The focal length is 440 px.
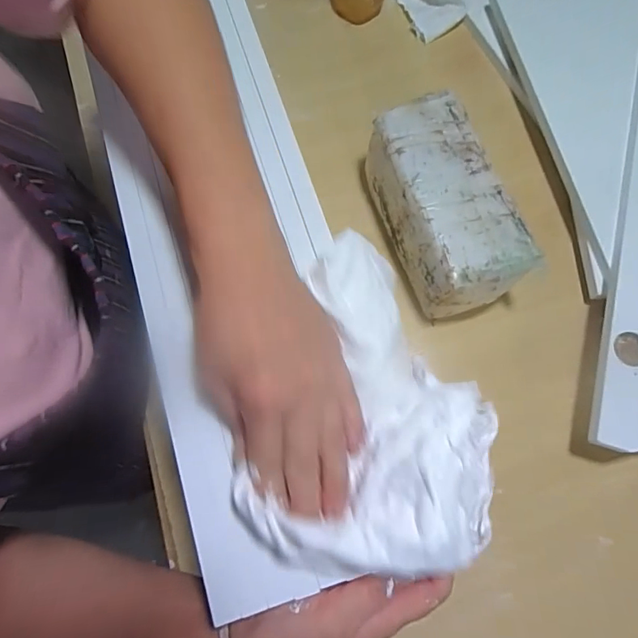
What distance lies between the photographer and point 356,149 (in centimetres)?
57.5

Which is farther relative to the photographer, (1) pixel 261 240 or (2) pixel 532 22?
(2) pixel 532 22

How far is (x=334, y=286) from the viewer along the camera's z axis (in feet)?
0.90

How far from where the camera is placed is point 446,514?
224mm

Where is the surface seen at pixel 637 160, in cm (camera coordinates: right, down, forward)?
(37.8, -18.9, 52.0)

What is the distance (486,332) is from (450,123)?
0.23m

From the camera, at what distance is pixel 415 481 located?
0.766ft

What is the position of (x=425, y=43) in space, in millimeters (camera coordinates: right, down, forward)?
(147, -381, 607)

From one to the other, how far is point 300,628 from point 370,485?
0.09 m

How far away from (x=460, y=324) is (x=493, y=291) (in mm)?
71

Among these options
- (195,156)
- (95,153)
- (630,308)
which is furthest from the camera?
(95,153)

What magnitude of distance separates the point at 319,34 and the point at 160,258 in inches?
18.27

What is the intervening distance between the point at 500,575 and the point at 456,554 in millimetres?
243

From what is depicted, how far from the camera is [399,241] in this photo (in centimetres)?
48.4

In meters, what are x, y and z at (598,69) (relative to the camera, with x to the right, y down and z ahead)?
(0.355, -0.317, 0.557)

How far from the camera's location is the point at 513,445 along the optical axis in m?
0.43

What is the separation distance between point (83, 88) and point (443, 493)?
0.63 meters

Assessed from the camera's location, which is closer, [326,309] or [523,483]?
[326,309]

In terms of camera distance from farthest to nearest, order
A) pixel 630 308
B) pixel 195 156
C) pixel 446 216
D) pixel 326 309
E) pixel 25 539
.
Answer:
pixel 630 308, pixel 446 216, pixel 25 539, pixel 326 309, pixel 195 156

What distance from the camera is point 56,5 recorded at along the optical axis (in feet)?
0.75

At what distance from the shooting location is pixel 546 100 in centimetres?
59.1

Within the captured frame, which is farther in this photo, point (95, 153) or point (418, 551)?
point (95, 153)

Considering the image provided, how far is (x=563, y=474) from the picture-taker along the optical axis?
438mm
